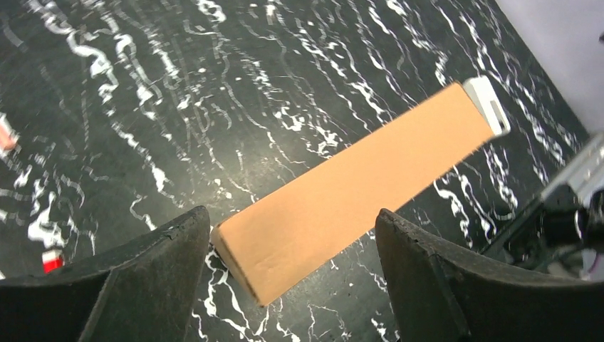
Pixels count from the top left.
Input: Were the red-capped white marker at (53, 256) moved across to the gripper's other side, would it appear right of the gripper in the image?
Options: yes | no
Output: yes
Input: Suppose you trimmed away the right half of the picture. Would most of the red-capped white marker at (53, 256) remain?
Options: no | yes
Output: yes
